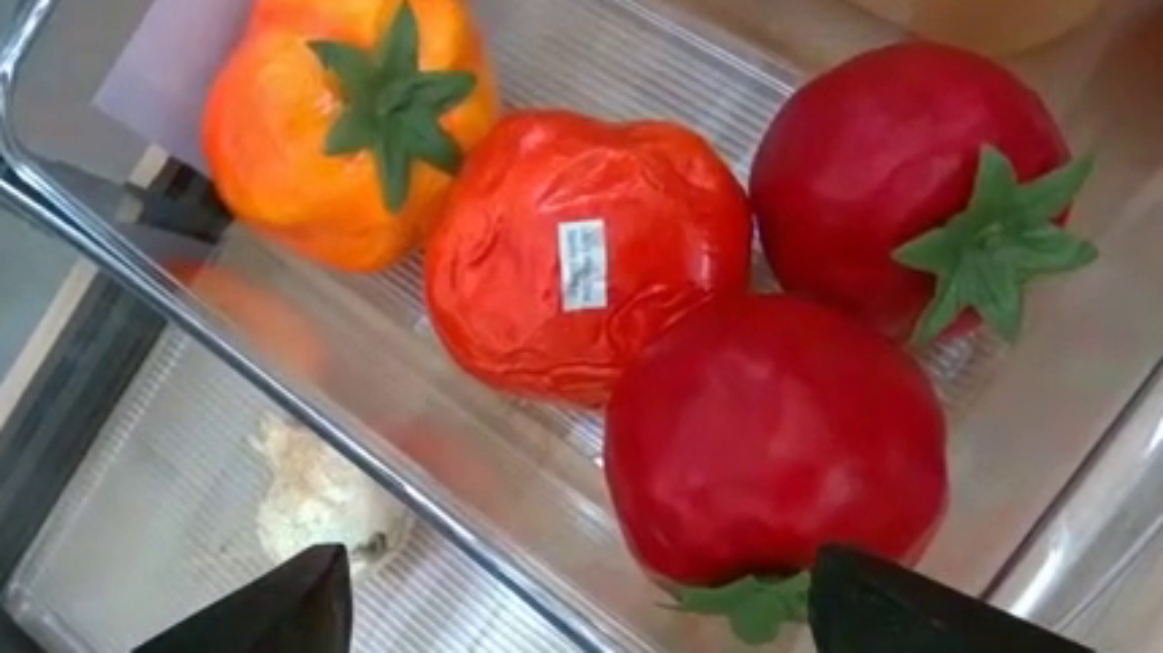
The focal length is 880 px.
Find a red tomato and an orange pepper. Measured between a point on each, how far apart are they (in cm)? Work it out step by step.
Red tomato: pixel (589, 239), depth: about 19.7 cm
Orange pepper: pixel (348, 115), depth: about 21.1 cm
Gap in the image plane: about 6.6 cm
Depth gap = 21.1 - 19.7 = 1.4 cm
Distance = sqrt(gap in the image plane^2 + depth gap^2) = sqrt(6.6^2 + 1.4^2) = 6.7 cm
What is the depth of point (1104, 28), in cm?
23.2
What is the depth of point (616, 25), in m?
0.27
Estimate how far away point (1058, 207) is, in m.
0.18
